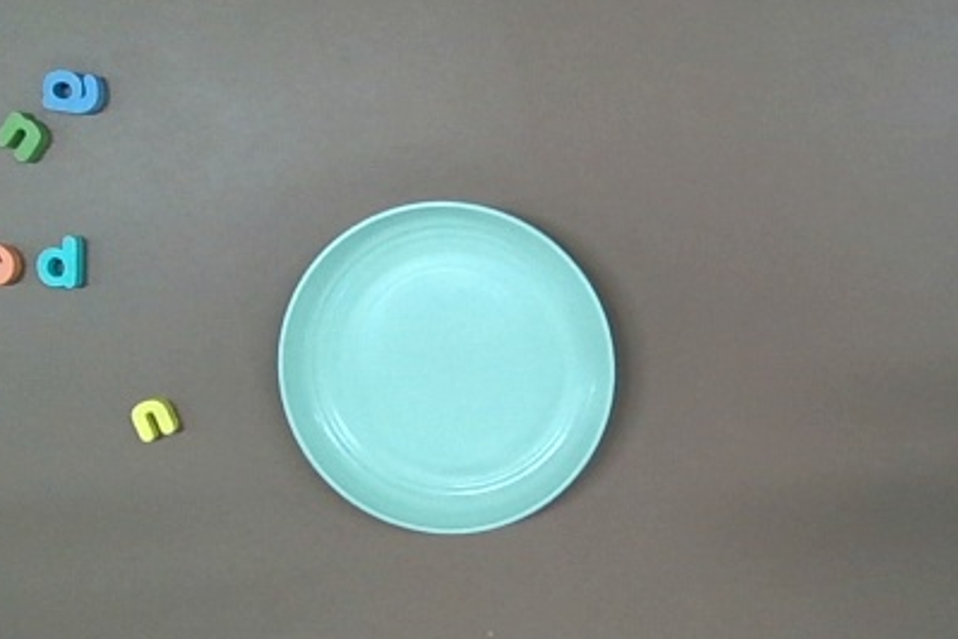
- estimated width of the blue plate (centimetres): 19.8
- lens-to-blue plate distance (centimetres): 56.6
